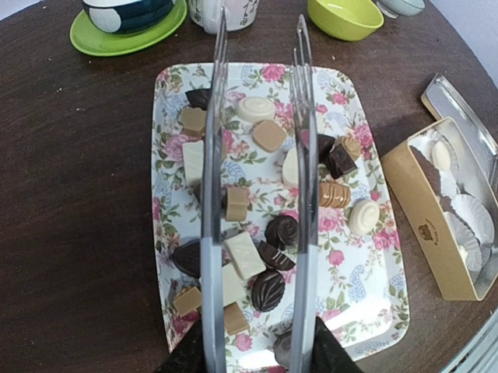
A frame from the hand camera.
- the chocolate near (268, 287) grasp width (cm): 2.4
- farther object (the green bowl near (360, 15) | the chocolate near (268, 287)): green bowl
